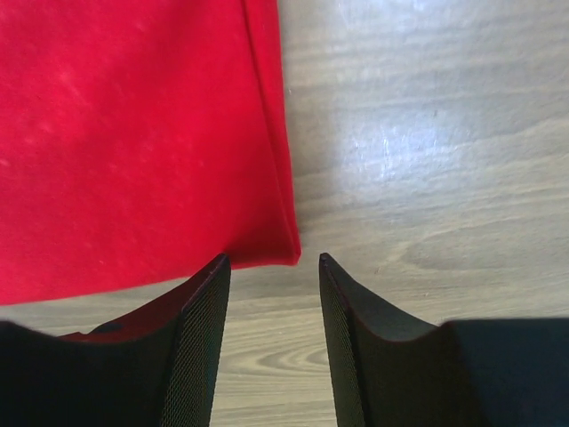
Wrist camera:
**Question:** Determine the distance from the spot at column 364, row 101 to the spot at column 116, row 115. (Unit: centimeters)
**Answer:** 9.8

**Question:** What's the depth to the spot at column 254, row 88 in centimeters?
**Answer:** 13.1

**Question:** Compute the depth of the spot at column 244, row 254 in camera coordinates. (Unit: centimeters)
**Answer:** 16.6

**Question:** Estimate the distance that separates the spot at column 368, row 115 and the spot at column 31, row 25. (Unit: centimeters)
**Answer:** 12.6

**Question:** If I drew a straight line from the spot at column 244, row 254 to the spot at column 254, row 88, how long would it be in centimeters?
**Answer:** 7.6

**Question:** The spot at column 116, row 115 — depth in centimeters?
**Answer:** 13.4

